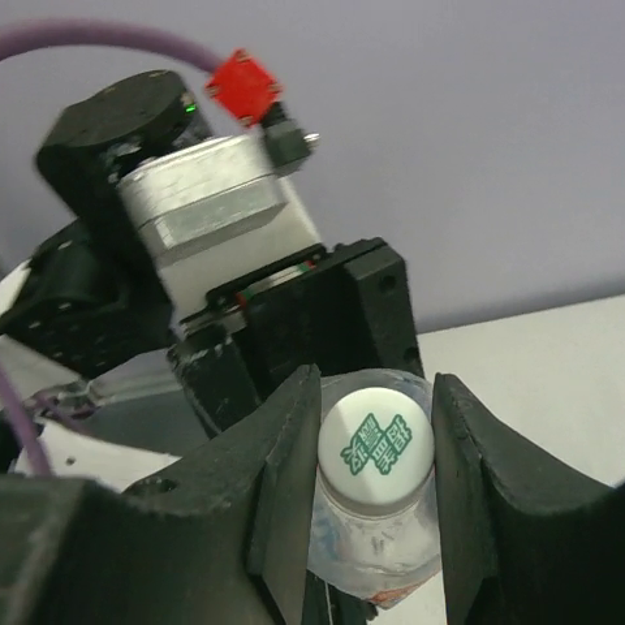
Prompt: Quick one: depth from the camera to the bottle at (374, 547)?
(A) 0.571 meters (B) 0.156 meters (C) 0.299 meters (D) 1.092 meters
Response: (B)

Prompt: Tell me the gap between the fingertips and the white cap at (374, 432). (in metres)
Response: 0.018 meters

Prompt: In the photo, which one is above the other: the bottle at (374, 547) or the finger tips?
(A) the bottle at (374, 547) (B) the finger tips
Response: (B)

